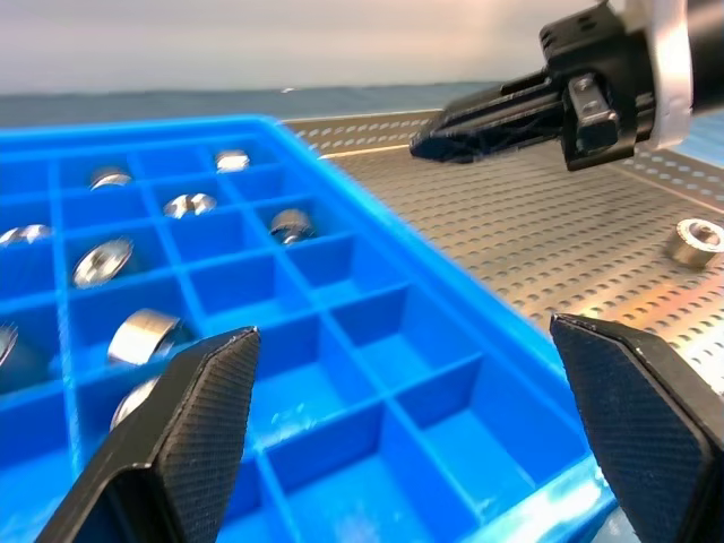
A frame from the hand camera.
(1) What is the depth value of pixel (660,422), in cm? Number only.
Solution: 6.8
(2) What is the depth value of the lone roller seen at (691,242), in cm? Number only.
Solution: 39.4
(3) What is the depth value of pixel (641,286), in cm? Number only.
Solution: 37.6
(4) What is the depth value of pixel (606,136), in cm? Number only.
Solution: 17.2
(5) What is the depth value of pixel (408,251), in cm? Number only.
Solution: 23.8
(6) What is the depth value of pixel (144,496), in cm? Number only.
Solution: 6.0
